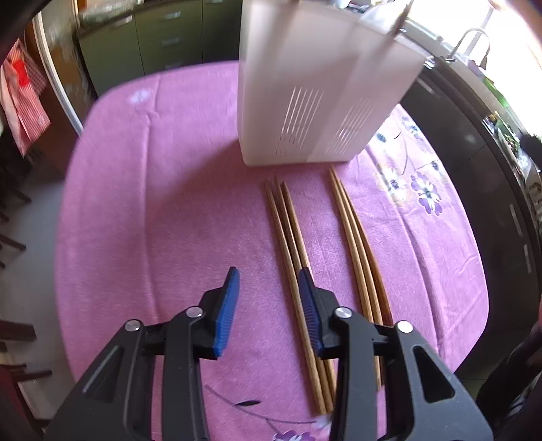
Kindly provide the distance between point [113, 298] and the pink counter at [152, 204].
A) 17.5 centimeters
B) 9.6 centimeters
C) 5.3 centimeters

B

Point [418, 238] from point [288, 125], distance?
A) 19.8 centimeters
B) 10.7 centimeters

A

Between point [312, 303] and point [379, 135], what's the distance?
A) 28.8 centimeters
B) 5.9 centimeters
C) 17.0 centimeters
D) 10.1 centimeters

A

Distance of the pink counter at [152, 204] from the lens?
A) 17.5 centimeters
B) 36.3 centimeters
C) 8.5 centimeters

A

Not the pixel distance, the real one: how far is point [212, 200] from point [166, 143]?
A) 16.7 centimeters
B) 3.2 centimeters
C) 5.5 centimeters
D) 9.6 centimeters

D

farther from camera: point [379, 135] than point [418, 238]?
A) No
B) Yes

B

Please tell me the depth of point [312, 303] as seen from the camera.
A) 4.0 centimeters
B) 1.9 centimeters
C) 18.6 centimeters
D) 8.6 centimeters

D

